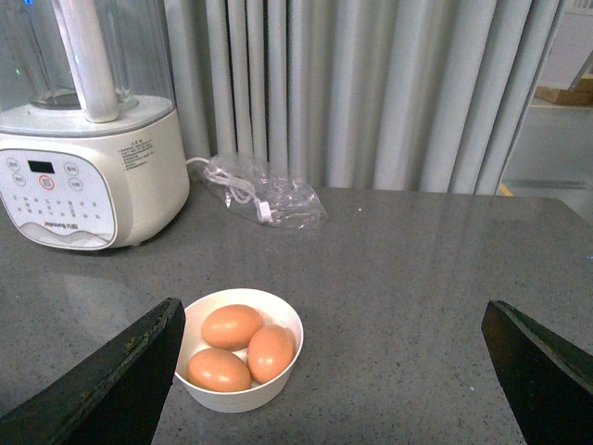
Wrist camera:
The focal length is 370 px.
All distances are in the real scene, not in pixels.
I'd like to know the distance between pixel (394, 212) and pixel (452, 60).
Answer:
26.2 cm
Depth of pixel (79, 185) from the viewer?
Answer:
42.9 cm
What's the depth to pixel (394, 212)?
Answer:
62.8 cm
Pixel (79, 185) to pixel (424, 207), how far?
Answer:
52.6 cm
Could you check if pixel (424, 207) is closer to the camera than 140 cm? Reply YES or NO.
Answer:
YES
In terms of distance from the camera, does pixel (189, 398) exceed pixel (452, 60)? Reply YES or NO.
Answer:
NO
